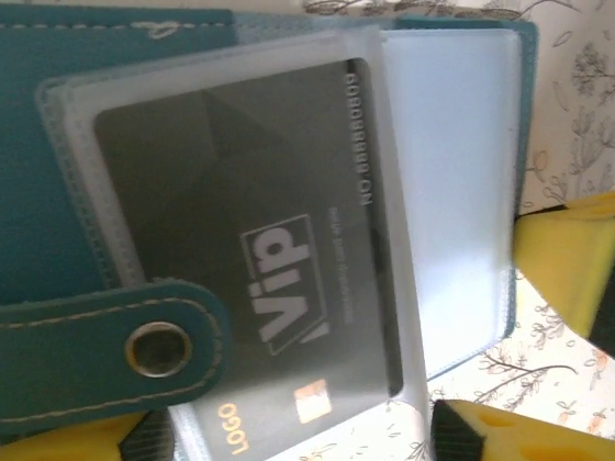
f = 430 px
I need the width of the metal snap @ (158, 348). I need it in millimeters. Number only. 10
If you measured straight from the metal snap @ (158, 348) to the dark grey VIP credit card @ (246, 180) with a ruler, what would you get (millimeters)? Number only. 36
